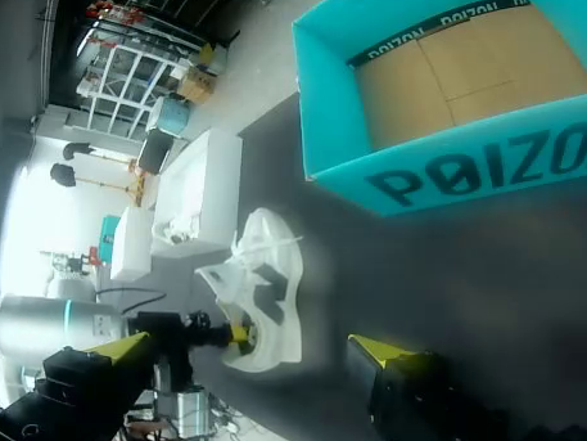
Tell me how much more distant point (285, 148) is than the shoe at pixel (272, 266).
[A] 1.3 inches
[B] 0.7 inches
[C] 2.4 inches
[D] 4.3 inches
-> D
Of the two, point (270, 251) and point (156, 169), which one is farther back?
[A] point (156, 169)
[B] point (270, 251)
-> A
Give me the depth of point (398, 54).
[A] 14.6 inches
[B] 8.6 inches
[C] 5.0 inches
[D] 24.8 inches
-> A
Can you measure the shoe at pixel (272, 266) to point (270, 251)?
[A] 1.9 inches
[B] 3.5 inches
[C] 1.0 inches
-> C
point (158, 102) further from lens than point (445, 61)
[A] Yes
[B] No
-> A
